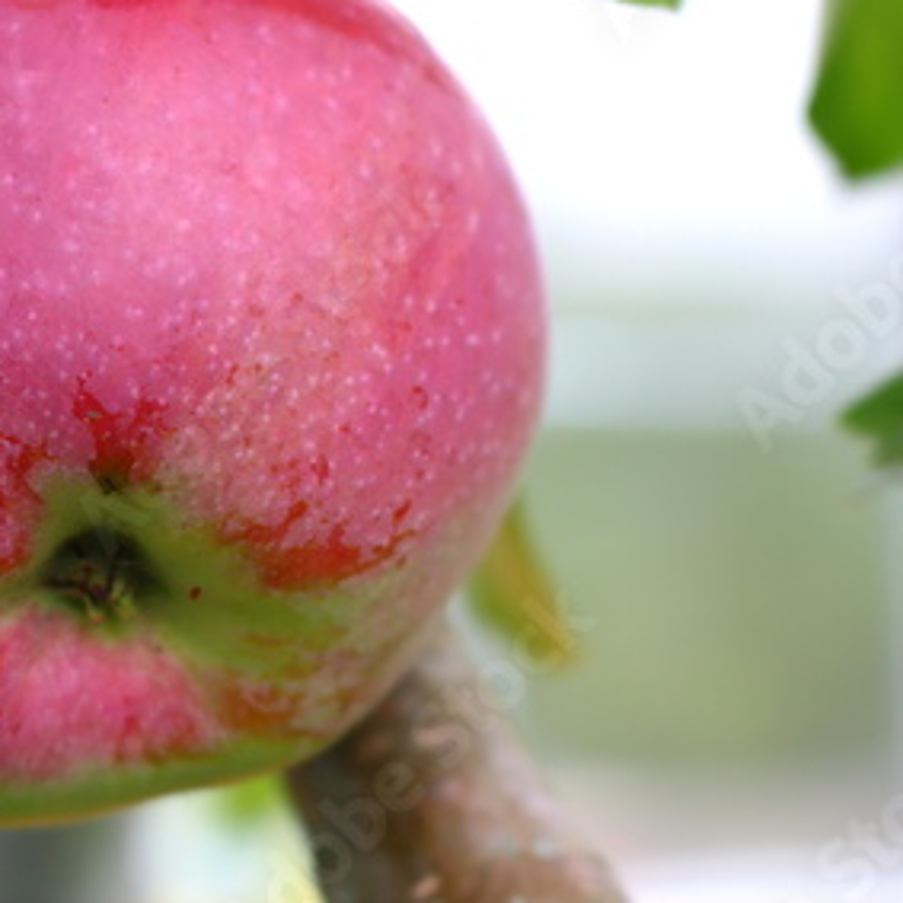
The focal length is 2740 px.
I'd like to know which is nearer the camera: the red apple or the green leaf seen at (521, 595).
A) the green leaf
B) the red apple
Answer:
B
What distance separates the green leaf seen at (521, 595) from the red apple seen at (65, 349)?
A) 10.3 centimeters
B) 20.6 centimeters
C) 5.2 centimeters
D) 2.6 centimeters
Answer:
A
